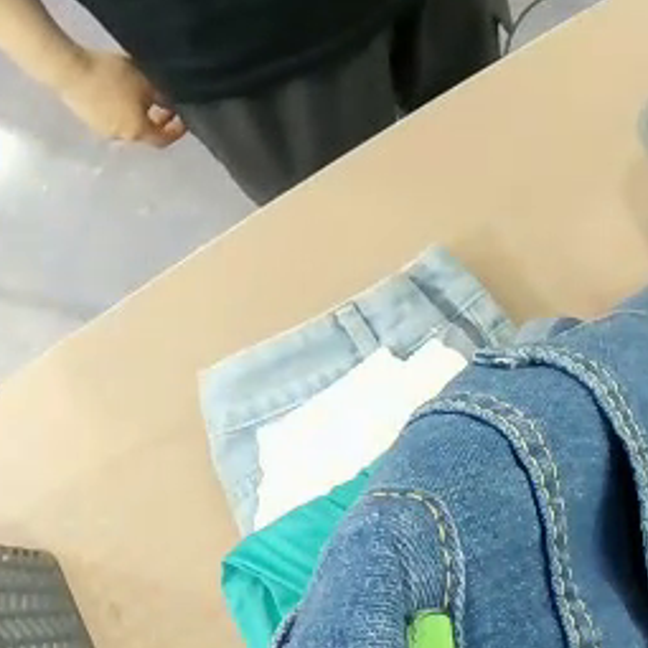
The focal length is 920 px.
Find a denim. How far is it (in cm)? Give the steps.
Pixel: (433, 301)
Opposite edges: (215, 459), (469, 273)
Apparent size = √((469 - 215)² + (459 - 273)²) = 315 px
True size ≈ 18.7 cm
Distance from the camera = focal length × true size / apparent size = 920 × 18.7 / 315 = 54.6 cm
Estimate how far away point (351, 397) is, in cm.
51.6
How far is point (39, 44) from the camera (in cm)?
66.8
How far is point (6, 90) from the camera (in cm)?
186.9
